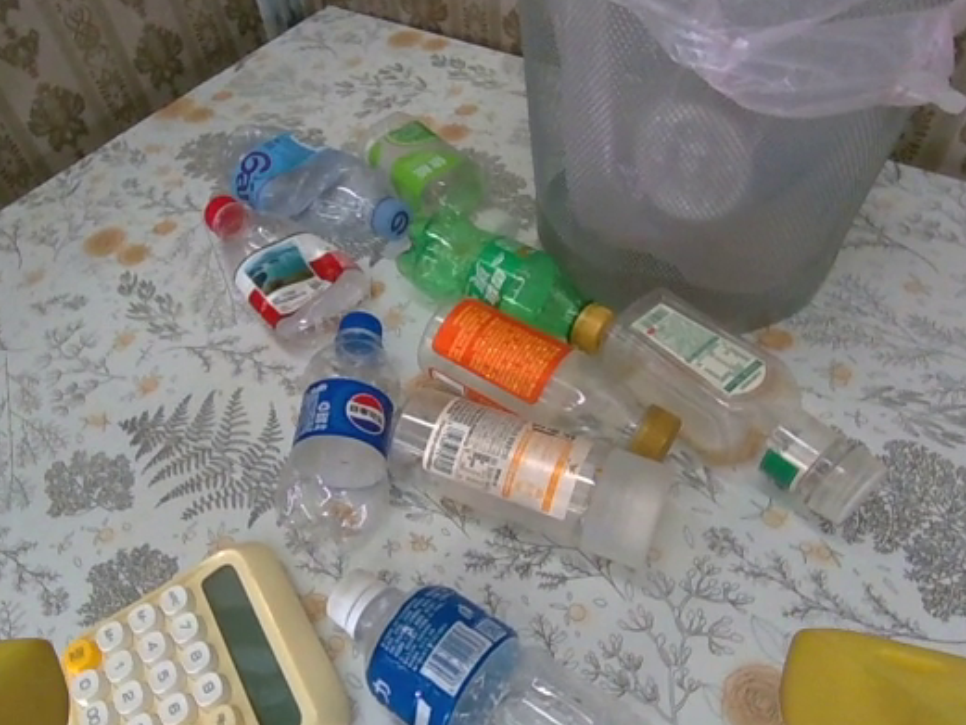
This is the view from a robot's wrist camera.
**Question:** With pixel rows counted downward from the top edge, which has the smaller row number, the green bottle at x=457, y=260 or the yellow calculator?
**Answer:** the green bottle

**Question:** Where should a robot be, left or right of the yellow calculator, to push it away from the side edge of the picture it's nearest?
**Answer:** left

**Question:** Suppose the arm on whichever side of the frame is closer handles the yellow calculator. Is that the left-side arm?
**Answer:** yes

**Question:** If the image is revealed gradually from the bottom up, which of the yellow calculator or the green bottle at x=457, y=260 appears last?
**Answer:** the green bottle

